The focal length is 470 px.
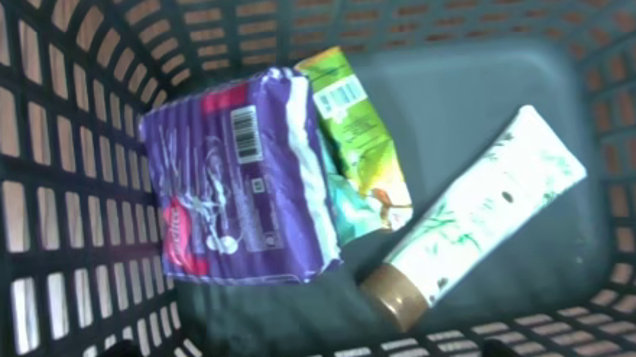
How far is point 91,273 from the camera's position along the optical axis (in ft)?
0.711

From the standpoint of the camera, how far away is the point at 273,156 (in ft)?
0.912

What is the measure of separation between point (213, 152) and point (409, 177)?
175 mm

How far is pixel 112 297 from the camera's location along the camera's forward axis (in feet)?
0.769

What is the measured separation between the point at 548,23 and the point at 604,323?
0.230m

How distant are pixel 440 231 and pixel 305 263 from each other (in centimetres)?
12.9

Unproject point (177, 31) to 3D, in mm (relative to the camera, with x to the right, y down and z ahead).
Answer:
(-92, -96, 307)

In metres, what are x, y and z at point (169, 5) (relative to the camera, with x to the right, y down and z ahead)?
(-0.088, -0.102, 0.279)

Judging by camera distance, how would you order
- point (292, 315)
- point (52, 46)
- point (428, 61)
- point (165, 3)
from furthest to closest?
1. point (428, 61)
2. point (292, 315)
3. point (165, 3)
4. point (52, 46)

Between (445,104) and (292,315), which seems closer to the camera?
(292,315)

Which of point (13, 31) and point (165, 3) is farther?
point (165, 3)

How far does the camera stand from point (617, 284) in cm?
37.2

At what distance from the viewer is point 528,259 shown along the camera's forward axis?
0.397 meters

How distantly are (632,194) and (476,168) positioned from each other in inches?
4.71

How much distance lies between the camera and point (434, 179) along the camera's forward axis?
396 mm

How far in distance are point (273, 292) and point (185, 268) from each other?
8.3 cm

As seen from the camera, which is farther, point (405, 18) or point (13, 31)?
point (405, 18)

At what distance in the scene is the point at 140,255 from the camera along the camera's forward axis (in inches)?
11.30

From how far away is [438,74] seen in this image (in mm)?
407

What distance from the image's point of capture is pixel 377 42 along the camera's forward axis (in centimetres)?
37.3

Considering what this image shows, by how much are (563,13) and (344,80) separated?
17.8 centimetres

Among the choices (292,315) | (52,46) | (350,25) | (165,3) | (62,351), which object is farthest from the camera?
(292,315)

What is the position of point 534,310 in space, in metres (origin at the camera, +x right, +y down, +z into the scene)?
(0.178, 0.109, 0.387)
